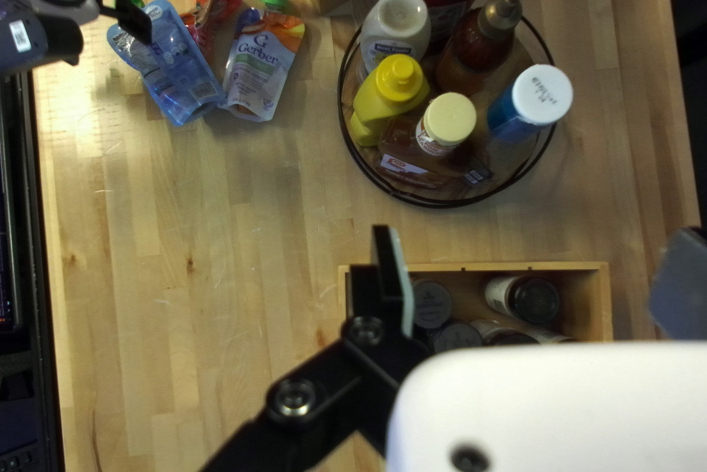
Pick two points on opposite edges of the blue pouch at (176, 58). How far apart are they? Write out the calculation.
Actual span ≈ 6.9 cm
Edges: (142, 79), (196, 46)
Span in the image = sqrt((196 - 142)^2 + (79 - 46)^2) = 63 px
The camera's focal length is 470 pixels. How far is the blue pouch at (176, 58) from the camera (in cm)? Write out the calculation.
Depth = focal length * actual span / span in the image = 470 * 6.9 / 63 = 51.5 cm
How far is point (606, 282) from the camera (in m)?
0.45
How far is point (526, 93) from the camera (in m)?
0.32
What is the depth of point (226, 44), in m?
0.56
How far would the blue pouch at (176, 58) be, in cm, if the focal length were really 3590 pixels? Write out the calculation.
Depth = focal length * actual span / span in the image = 3590 * 6.9 / 63 = 393.2 cm
